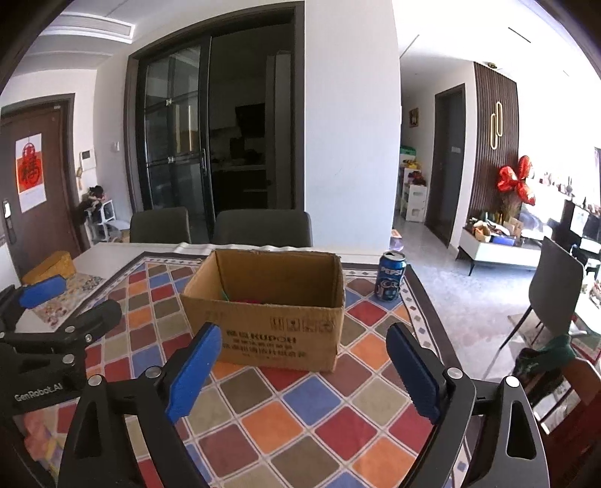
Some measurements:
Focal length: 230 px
The Pepsi can @ (391, 276) sits 0.483 m from the camera.
The longest measurement of the Pepsi can @ (391, 276) is around 0.116 m.
The vector from the open cardboard box @ (271, 312) to the Pepsi can @ (391, 276) has a length of 0.307 m.
